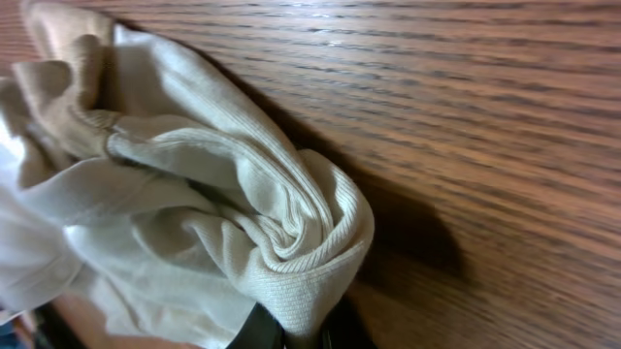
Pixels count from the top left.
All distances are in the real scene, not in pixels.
**Question:** how far away is point 600,301 from point 448,267
**Answer:** ~2.8 cm

**Question:** Work out how far point 88,158 is from the camera's viewpoint.
**Answer:** ~9.3 cm

**Question:** Is the camera more than 6 cm away from point 249,70? Return a boolean.
**Answer:** true

**Question:** What's the straight distance from point 32,55 over to point 447,273?
**Answer:** ~26.5 cm

**Question:** does point 447,273 sit further than 4 cm away from the lens
Return a boolean.
**Answer:** true

**Question:** Depth-wise, point 32,55 or point 600,301: which comes first?
**Answer:** point 600,301

**Question:** What is the true 3D distance from point 88,158 to point 164,188?
**Answer:** ~2.4 cm

